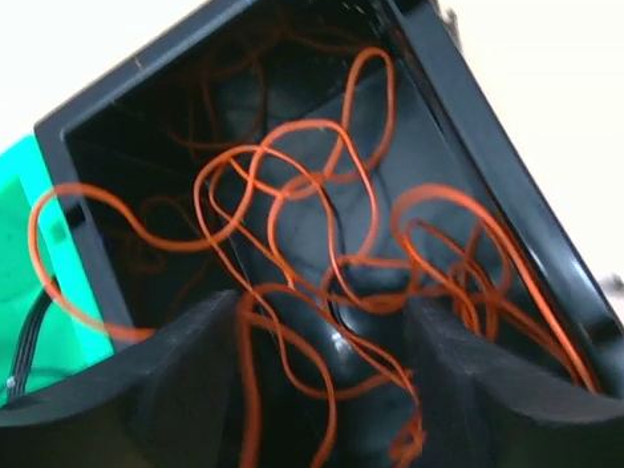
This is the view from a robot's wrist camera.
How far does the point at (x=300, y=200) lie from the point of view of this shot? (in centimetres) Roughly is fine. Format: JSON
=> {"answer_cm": 21}
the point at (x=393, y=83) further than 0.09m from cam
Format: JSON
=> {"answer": true}
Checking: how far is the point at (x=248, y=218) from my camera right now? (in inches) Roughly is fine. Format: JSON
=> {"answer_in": 8}
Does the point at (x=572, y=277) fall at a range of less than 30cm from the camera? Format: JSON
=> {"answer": true}
